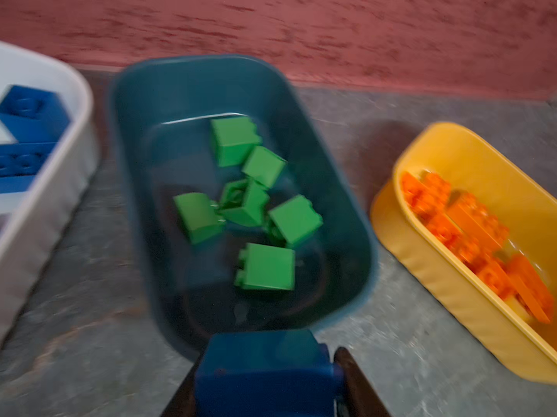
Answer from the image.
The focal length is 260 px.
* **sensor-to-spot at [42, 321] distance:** 18.1 centimeters.
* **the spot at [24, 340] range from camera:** 17.4 centimeters.
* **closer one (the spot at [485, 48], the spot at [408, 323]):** The spot at [408, 323].
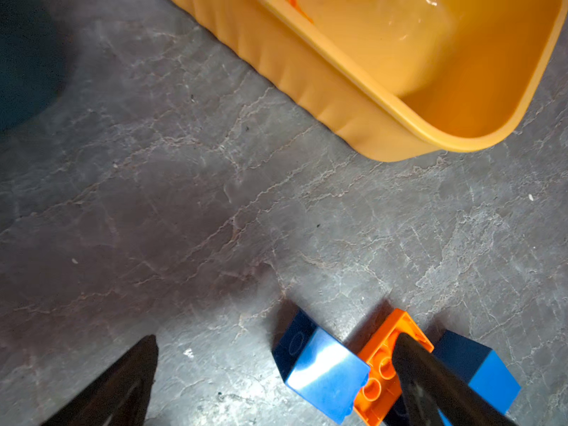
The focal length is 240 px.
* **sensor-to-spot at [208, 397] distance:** 14.0 centimeters.
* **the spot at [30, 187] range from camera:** 12.6 centimeters.
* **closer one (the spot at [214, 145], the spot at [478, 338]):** The spot at [214, 145].
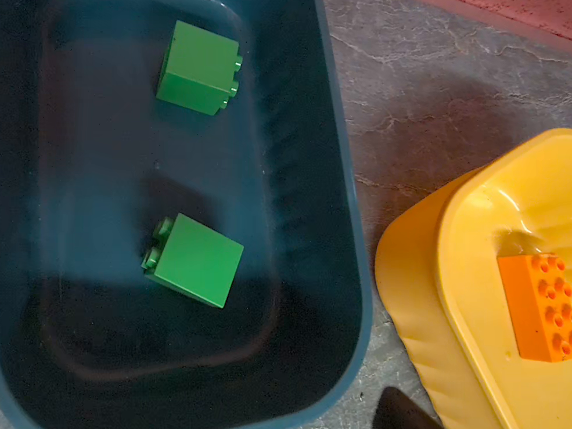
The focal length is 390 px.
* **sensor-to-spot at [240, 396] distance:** 18.6 centimeters.
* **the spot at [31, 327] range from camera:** 16.8 centimeters.
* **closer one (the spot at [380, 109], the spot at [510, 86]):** The spot at [380, 109].
